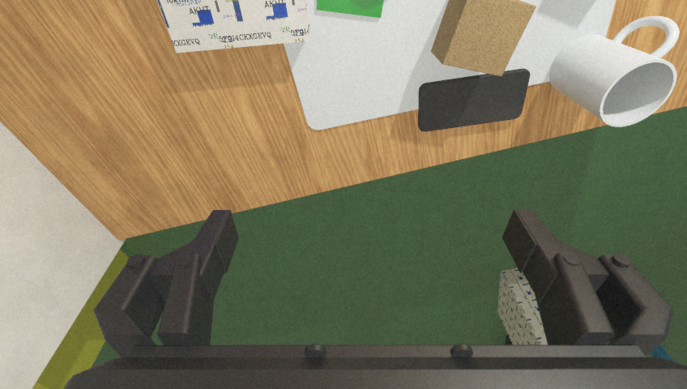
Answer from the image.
Tell me the distance between the camera and the mug at (608, 62).
A) 372 mm
B) 257 mm
Answer: A
Tell me the distance between the camera and the spot at (273, 220).
A) 2829 mm
B) 1608 mm
Answer: B
Tell me the distance between the camera and the phone at (471, 100).
A) 332 mm
B) 467 mm
C) 236 mm
D) 167 mm
Answer: B
